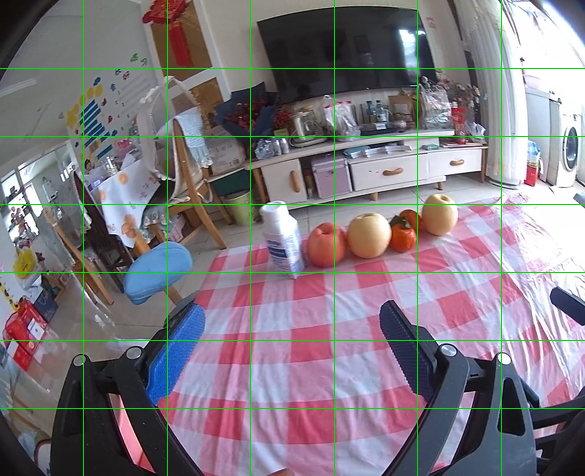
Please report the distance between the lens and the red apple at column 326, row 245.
It's about 0.376 m away.
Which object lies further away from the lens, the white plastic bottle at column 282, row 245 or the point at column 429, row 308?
The white plastic bottle at column 282, row 245, by depth.
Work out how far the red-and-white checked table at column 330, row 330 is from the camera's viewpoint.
Maybe 0.298 m.
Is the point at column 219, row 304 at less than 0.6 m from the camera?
yes
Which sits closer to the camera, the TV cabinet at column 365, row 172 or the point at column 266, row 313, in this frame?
The point at column 266, row 313 is nearer the lens.
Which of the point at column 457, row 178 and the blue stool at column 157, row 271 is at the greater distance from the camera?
It's the point at column 457, row 178.
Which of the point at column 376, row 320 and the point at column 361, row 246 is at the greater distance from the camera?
The more distant is the point at column 361, row 246.
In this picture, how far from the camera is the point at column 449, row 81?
It's about 1.102 m away.
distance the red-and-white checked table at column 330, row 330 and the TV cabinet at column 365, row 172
They're about 1.240 m apart.
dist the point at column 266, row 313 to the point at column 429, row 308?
Around 0.254 m.
